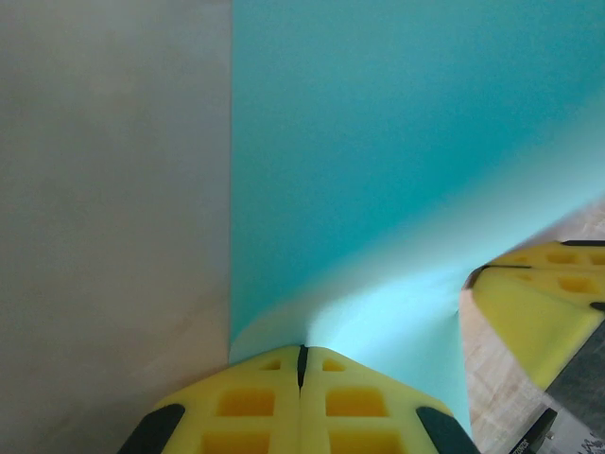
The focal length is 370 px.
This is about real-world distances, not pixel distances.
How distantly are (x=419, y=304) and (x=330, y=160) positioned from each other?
7.3cm

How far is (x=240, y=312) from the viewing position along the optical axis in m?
0.074

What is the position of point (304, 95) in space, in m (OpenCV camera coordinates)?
(0.002, -0.024, 0.065)

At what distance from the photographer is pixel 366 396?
2.81 inches

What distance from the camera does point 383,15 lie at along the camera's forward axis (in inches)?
2.70

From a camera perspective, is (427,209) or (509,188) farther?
(509,188)

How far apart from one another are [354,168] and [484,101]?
4.9 centimetres

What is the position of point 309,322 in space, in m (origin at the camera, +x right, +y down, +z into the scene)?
(0.003, 0.023, 0.094)

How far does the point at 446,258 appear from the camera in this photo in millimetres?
126

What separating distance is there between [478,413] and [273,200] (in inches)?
9.01

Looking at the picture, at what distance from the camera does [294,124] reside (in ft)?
0.218

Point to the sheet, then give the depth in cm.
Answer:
[397, 170], 9.2 cm

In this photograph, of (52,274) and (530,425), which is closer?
(52,274)

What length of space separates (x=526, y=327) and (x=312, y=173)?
103 millimetres

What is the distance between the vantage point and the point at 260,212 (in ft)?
0.227

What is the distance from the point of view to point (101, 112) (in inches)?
1.66

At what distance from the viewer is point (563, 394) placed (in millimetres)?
118
